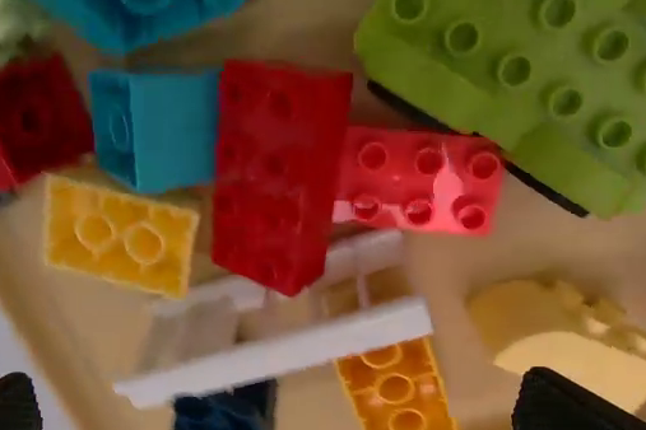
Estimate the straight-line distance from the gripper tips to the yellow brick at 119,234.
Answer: 8.2 centimeters
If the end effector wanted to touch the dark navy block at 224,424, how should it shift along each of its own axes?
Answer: 1.7 centimeters left, 5.9 centimeters down, 4.5 centimeters forward
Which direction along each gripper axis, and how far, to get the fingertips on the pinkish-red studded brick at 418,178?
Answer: 4.2 centimeters right, 1.8 centimeters up, 6.9 centimeters forward
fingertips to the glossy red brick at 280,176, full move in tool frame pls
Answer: 0.1 centimeters right, 2.4 centimeters up, 5.6 centimeters forward
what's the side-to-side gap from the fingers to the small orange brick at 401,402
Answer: 4.2 centimeters right
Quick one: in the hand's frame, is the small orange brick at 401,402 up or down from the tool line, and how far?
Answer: 5.8 centimeters down
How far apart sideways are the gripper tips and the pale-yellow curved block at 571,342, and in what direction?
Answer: 8.9 centimeters right
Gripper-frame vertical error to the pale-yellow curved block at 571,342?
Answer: 2.7 centimeters down
